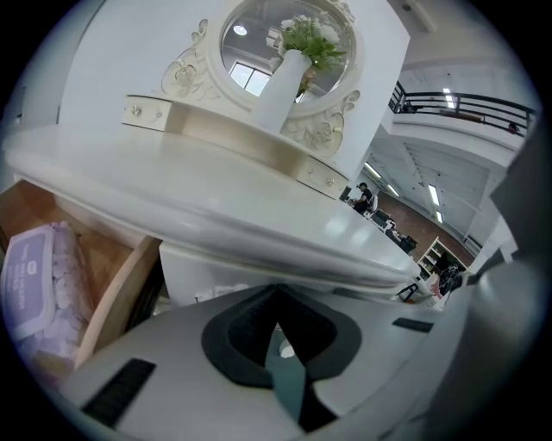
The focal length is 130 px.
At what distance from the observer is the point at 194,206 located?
0.213 ft

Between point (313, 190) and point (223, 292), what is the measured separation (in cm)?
31.6

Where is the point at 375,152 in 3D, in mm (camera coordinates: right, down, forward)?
(3275, -2116, 3314)

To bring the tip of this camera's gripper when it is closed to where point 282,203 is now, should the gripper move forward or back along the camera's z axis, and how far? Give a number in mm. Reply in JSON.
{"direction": "forward", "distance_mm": 24}

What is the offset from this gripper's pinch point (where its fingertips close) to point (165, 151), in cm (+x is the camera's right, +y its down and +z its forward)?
(-15.0, -14.0, 2.0)

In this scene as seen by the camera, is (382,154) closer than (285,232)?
No

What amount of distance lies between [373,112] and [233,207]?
2.248 ft

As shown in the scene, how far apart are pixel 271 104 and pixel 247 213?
0.321 m

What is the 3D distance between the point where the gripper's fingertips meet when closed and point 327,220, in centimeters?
8.4

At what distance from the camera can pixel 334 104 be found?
33.4 centimetres

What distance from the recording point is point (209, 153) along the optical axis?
18.8cm

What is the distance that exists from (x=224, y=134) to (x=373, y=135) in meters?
0.615

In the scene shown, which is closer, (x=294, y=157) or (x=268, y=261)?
(x=268, y=261)

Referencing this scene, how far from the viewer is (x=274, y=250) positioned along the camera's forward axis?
0.257ft

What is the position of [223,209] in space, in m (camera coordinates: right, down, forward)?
(-0.031, -0.005, 0.077)

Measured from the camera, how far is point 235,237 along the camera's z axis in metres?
0.071

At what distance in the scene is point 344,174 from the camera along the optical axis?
351mm

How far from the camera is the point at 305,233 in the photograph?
0.304 feet

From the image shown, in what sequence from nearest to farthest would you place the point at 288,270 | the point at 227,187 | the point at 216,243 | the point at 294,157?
1. the point at 216,243
2. the point at 288,270
3. the point at 227,187
4. the point at 294,157

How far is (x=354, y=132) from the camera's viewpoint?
1.329 feet

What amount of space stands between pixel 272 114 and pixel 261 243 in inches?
13.32

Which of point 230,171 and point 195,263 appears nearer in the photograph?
point 195,263

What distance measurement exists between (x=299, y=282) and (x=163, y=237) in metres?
0.111

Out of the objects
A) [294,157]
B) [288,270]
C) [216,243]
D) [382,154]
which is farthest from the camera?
[382,154]

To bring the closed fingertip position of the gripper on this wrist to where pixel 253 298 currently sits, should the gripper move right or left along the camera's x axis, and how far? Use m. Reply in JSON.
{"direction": "left", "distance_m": 0.023}

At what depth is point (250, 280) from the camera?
10.1cm

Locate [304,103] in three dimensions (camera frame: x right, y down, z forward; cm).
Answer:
(9.4, -35.7, 32.6)
